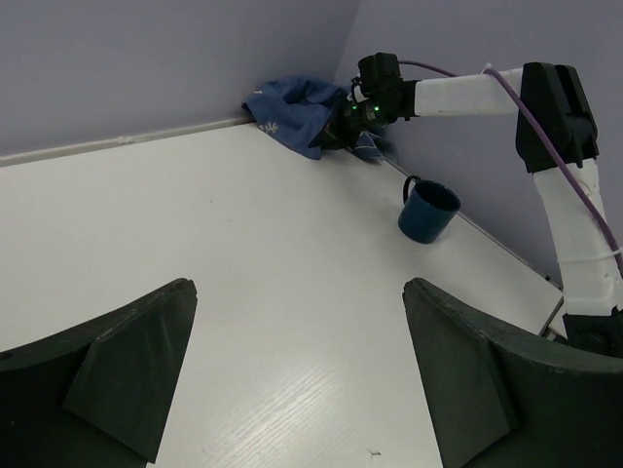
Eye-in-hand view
1. How distant is point 132,207 from point 503,120 (m)?
Around 0.698 m
2. I want the one farther from the camera, point 132,207 or point 503,120.
Point 503,120
3. Depth difference? point 160,104 vs. point 361,363. Measure in m.
Around 0.218 m
4. Tell me how far it is between point 313,261 and point 361,363. Measure in m.
Around 0.172 m
